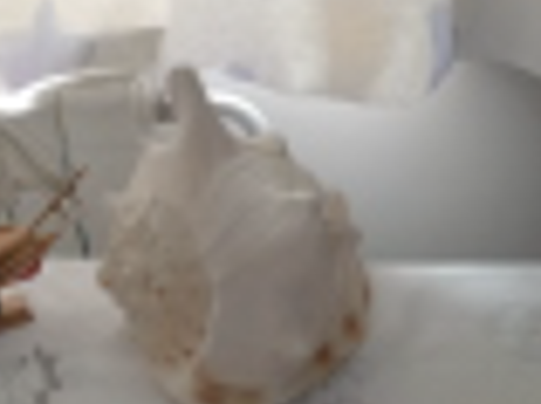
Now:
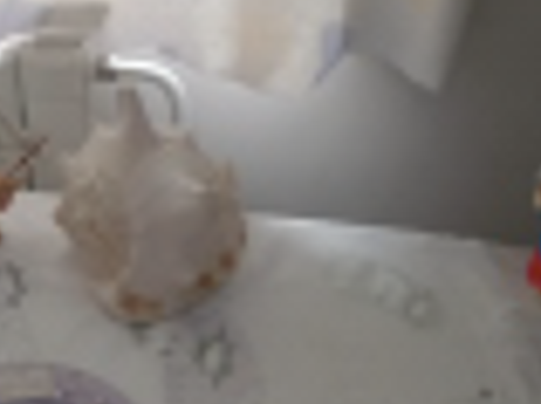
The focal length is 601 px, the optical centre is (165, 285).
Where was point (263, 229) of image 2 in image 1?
[393, 280]
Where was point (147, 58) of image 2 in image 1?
[216, 85]
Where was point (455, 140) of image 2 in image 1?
out of view
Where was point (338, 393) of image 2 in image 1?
out of view
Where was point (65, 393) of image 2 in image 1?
out of view
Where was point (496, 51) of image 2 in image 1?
out of view
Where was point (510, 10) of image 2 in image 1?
out of view
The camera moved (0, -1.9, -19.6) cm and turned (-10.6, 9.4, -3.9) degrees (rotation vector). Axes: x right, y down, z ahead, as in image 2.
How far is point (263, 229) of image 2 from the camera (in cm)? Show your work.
In image 1: (393, 280)
Lens distortion: too large to triangulate
Estimated depth: about 68.2 cm
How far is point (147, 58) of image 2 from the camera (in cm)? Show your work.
In image 1: (216, 85)
Lens distortion: too large to triangulate
Estimated depth: about 77.3 cm
